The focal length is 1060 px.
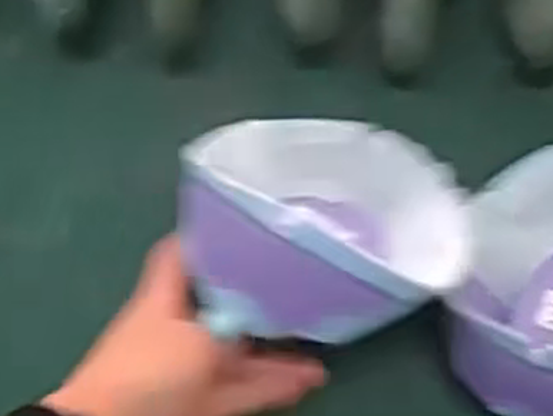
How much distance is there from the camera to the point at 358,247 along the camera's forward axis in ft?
1.694

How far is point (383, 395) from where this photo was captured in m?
0.602

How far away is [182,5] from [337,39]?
9.2 cm

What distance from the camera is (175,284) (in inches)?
20.18

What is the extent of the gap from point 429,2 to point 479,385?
0.672 ft

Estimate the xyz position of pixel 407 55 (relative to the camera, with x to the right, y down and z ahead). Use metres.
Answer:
(0.072, -0.085, 0.583)

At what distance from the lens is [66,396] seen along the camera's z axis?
436 mm

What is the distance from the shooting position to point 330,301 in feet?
1.640

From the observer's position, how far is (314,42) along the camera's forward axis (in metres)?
0.592

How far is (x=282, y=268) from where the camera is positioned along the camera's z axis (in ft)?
1.636

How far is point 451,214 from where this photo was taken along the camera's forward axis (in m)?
0.581

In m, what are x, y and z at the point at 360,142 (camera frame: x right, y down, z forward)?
(0.047, -0.037, 0.593)

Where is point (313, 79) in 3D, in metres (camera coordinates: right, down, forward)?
(0.022, -0.078, 0.638)

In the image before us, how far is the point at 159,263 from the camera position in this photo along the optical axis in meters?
0.518

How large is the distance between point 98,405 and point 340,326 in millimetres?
127
